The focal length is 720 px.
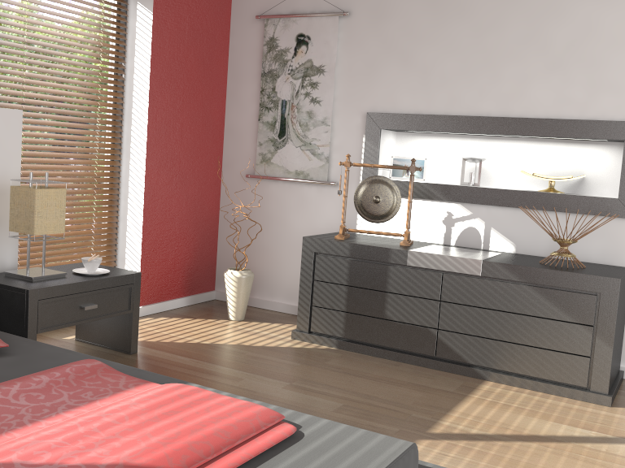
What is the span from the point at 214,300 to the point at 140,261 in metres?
0.84

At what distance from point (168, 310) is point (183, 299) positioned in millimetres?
168

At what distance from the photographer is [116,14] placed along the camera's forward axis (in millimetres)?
4348

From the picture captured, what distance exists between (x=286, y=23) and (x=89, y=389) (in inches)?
128

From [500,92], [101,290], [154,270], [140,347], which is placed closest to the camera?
[101,290]

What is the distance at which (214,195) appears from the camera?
506 cm

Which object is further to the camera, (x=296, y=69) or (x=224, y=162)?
(x=224, y=162)

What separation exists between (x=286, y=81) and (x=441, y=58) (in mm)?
1069

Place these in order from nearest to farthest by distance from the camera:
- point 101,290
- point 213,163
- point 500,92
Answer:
point 101,290 < point 500,92 < point 213,163

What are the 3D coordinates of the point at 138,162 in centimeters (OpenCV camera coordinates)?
(-107, -44, 443)

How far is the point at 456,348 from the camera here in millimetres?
3776

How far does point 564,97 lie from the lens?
13.0ft

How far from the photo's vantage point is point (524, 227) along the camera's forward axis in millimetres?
4124

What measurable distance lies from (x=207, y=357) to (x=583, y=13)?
2.72 metres

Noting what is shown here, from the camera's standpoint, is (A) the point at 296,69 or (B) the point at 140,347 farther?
(A) the point at 296,69

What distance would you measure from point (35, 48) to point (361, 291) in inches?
86.6

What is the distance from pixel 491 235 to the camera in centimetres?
422

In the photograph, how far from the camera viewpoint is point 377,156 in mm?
4511

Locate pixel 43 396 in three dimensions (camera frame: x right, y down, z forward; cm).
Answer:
(-77, 46, 205)

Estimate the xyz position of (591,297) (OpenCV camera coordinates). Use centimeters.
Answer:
(132, 30, 344)

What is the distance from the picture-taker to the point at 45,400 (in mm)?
2034

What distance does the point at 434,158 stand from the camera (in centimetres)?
461
